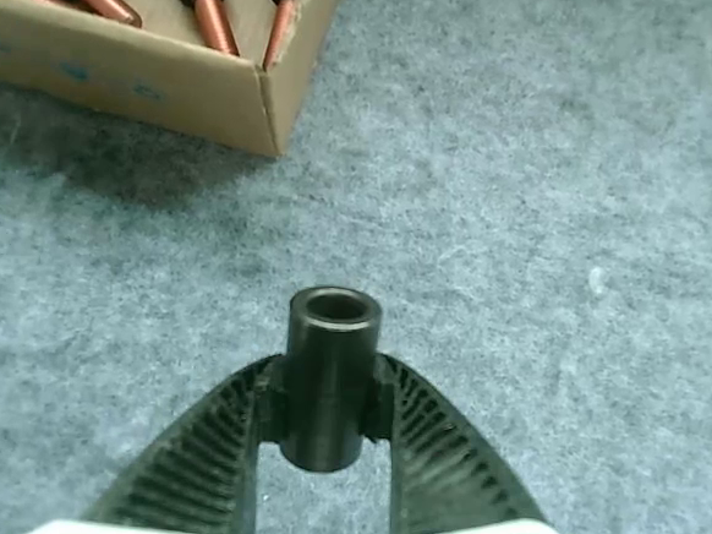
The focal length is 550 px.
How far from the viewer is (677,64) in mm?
202

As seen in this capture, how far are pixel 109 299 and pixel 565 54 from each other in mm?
179

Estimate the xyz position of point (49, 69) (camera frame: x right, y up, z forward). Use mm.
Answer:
(-95, 61, 171)

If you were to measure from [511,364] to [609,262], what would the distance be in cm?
4.8

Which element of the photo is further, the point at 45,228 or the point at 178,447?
the point at 45,228

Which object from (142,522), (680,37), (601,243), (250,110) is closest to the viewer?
(142,522)

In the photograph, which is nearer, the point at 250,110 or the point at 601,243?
the point at 250,110

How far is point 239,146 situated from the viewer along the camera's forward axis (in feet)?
0.613

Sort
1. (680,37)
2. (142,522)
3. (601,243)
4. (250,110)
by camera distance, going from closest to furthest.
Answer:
(142,522), (250,110), (601,243), (680,37)

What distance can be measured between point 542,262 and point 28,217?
6.61 inches

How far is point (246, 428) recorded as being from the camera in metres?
0.100

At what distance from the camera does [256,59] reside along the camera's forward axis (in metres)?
0.195

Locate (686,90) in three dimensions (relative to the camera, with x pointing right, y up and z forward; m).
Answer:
(0.120, 0.064, 0.199)

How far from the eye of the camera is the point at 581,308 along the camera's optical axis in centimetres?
17.9

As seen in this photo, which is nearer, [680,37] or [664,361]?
[664,361]

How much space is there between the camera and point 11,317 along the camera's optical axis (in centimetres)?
17.2

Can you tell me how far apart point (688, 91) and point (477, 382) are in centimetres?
13.2

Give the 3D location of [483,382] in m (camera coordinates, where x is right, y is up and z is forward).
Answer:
(0.040, -0.036, 0.172)

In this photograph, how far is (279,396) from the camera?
0.114m

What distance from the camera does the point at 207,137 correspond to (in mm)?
187

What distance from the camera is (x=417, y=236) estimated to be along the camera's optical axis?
0.600ft

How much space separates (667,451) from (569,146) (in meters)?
0.103

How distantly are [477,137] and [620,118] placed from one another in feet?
0.171
